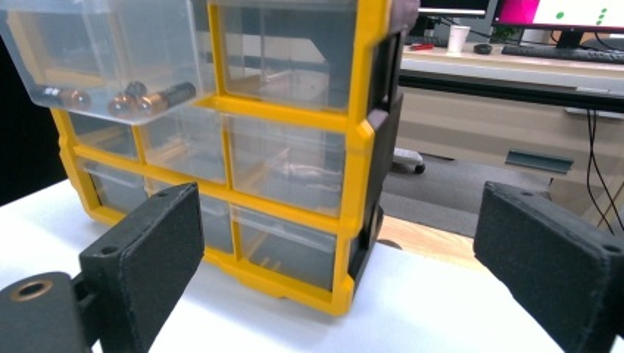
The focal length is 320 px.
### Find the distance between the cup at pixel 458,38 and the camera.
48.3 in.

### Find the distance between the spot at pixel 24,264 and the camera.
15.1 in.

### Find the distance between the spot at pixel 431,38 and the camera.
58.3 in.

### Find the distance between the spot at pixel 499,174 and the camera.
71.8 in.

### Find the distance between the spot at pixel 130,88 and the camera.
8.1 in.

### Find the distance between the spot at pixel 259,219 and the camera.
12.2 in.

